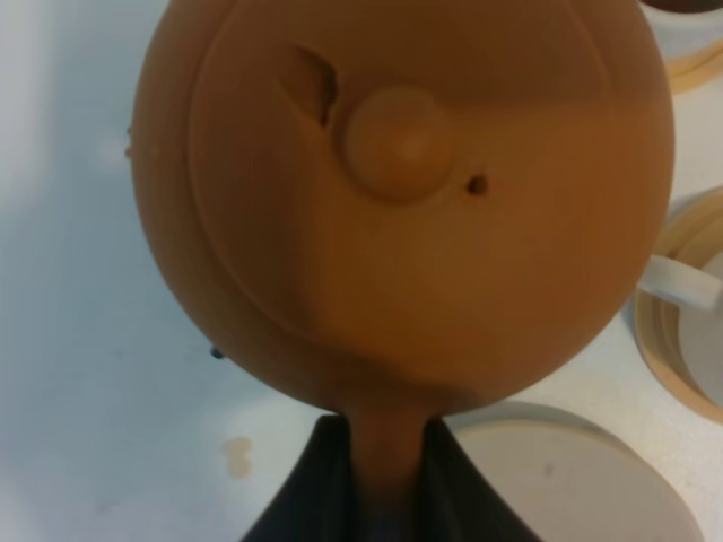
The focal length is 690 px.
How far away does the surface at column 524, row 490 sit from the point where this was shot?
21 centimetres
Tell me the distance from the camera to the surface at column 78, row 516.
24 centimetres
How far is the surface at column 78, row 516 located from the surface at column 524, row 490?
15 centimetres
depth from camera for the surface at column 261, row 474
23 centimetres
From the camera, how far is the surface at column 697, row 211?
21 centimetres
What is the distance between the surface at column 716, row 63 and the surface at column 208, row 522, measured point to point?
22 centimetres
Measure the surface at column 697, row 211 to the surface at column 526, row 477, straight line.
9 centimetres
Camera-to-surface at column 716, row 63 range?
21 centimetres
